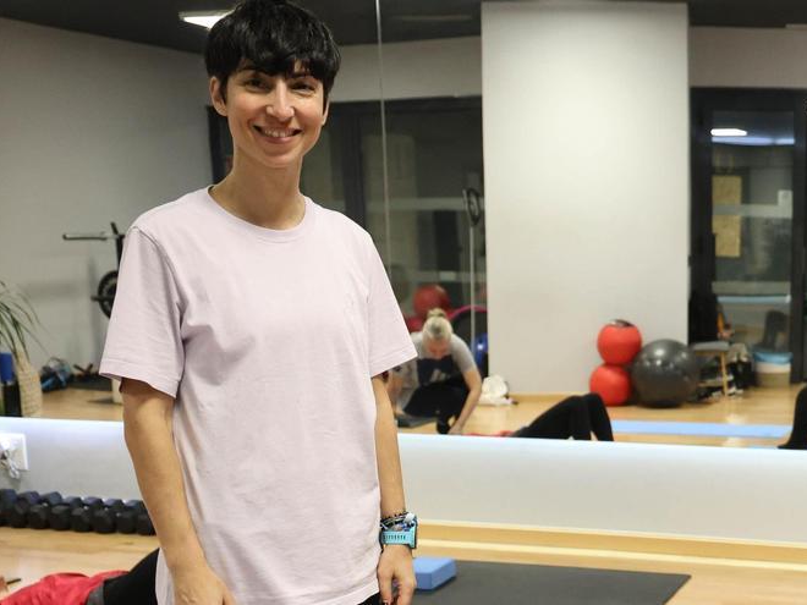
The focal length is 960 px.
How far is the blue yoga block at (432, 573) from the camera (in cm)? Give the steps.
Edges: (414, 572), (456, 572)
Physical span ≈ 13.3 cm
Apparent span = 456 − 414 = 42 px
Depth = focal length × physical span ÷ apparent span = 960 × 13.3 ÷ 42 = 304.0 cm
